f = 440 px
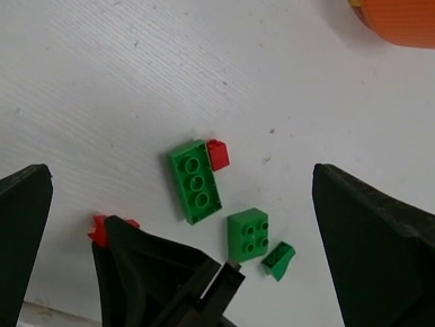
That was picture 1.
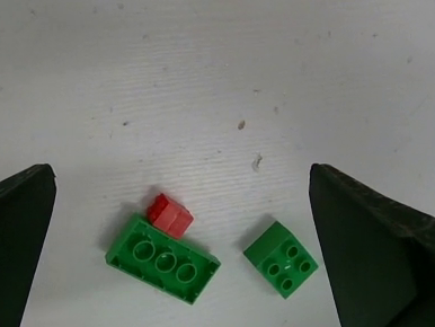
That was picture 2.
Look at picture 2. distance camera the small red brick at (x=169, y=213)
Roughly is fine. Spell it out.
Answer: ten inches
